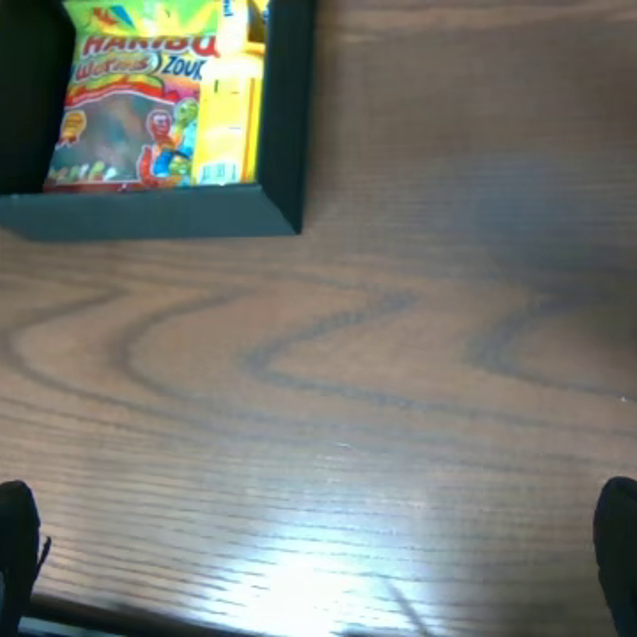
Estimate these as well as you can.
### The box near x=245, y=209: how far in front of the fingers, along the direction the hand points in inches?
10.3 inches

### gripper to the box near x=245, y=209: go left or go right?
left

